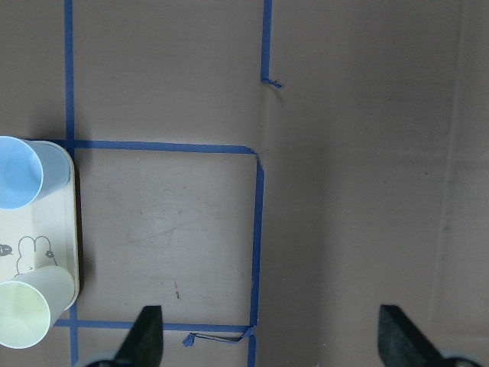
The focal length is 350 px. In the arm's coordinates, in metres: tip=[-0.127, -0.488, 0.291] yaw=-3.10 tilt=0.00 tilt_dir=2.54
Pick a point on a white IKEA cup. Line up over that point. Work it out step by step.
White IKEA cup: at (36, 316)
Where the gripper would land: (255, 204)
Error right in the picture ≈ -0.277 m
Error up in the picture ≈ -0.136 m
Picture right, in the arm's axes = (cos(yaw), sin(yaw)) = (cos(-3.10), sin(-3.10)) = (-0.999, -0.042)
Picture up, in the arm's axes = (-sin(yaw), cos(yaw)) = (0.042, -0.999)
Move = error right × picture right + error up × picture up = -0.277 × (-0.999, -0.042) + (-0.136) × (0.042, -0.999) = (0.271, 0.147) m
New position = tip + move = (-0.127, -0.488) + (0.271, 0.147) = (0.144, -0.341) m
Distance to move = √(0.271² + 0.147²) = 0.308 m
Lined up to begin with (within 0.02 m)? 0.308 ≥ 0.02, so no
